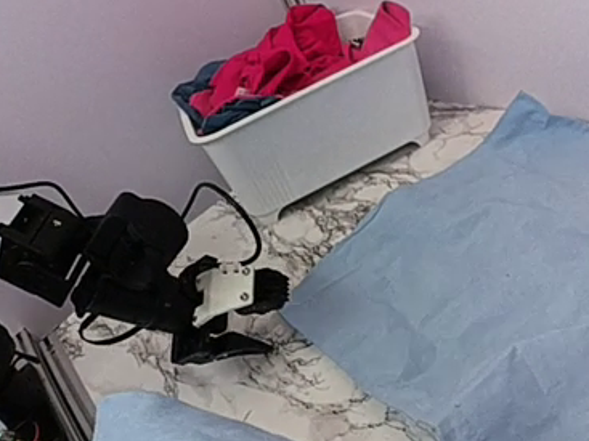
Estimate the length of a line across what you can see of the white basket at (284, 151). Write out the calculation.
Physical size ≈ 30.3 cm
Edge pixels: (219, 169), (424, 94)
Apparent size = √((424 − 219)² + (169 − 94)²) = 218 px
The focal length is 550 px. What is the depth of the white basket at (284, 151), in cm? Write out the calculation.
Depth = focal length × physical size ÷ apparent size = 550 × 30.3 ÷ 218 = 76.4 cm
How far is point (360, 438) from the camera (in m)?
0.46
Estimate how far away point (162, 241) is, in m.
0.46
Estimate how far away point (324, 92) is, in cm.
69.2
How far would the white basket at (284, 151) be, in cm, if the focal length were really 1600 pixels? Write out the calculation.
Depth = focal length × physical size ÷ apparent size = 1600 × 30.3 ÷ 218 = 222.4 cm
